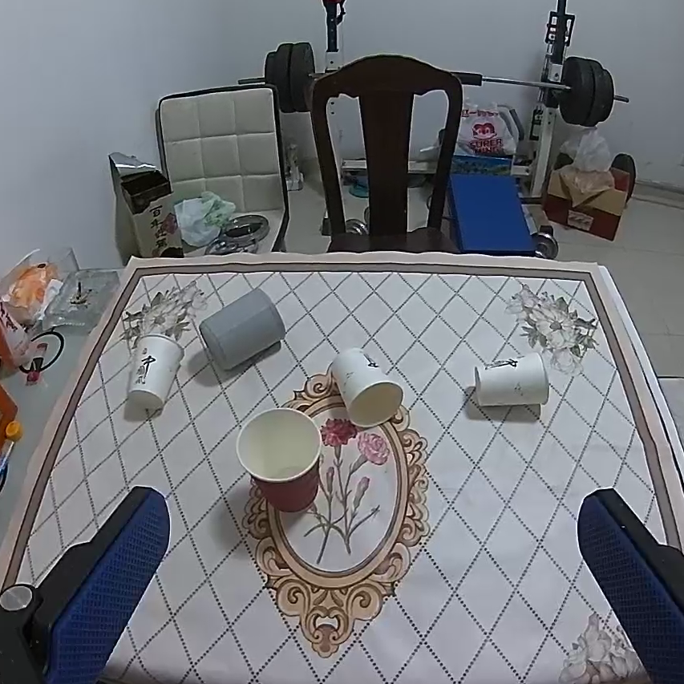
Suppose someone exchanges the positions of the white cup at pixel (366, 386) and the grey cup at pixel (242, 329); where would the grey cup at pixel (242, 329) sit relative to the white cup at pixel (366, 386) in the photo, left or right?
right
Rotate the picture so its right edge becomes the top. Is the grey cup at pixel (242, 329) now below or above the white cup at pixel (366, 386)?
below
